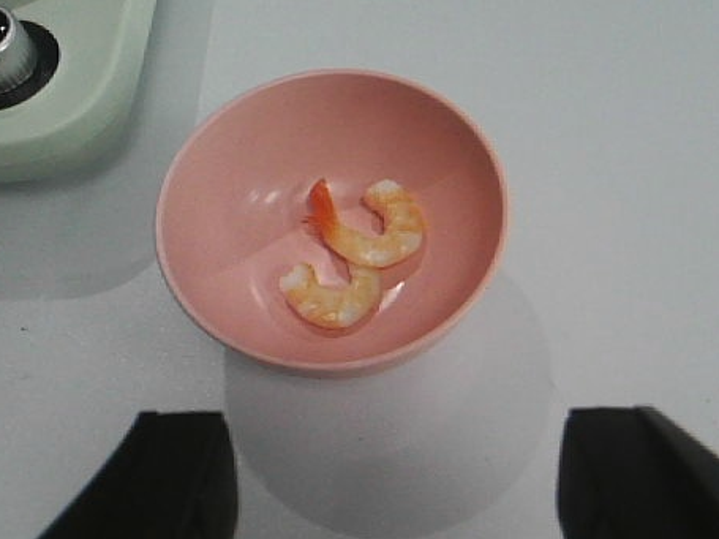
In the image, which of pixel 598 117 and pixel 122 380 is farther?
pixel 598 117

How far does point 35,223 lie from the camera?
37.2 cm

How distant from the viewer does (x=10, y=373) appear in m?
0.338

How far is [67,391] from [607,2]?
1.096ft

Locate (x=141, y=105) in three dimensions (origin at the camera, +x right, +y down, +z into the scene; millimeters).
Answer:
(-112, -84, 402)

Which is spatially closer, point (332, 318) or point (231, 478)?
point (231, 478)

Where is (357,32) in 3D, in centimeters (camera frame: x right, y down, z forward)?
(-0.1, -12.8, 41.8)

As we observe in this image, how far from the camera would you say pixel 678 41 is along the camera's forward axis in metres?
0.403

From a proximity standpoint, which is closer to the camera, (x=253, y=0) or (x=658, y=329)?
(x=658, y=329)

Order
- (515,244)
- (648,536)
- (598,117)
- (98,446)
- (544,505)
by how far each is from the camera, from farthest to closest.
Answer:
(598,117) > (515,244) > (98,446) > (544,505) > (648,536)

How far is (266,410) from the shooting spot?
1.062ft

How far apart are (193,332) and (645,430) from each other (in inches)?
10.30

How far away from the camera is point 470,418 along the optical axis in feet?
1.040

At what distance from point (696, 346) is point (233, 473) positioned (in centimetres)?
26.4

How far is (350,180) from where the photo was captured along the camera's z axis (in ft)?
1.148

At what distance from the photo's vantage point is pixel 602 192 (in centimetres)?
36.3

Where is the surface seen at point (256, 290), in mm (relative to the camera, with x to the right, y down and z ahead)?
(-44, 9, 332)

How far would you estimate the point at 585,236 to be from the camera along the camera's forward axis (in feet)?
1.156

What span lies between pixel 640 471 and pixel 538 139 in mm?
300

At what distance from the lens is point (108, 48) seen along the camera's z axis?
1.115ft

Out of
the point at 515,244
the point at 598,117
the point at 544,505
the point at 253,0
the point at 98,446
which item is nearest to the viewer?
the point at 544,505

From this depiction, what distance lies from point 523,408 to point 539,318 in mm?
41

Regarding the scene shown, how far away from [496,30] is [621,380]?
0.200 m
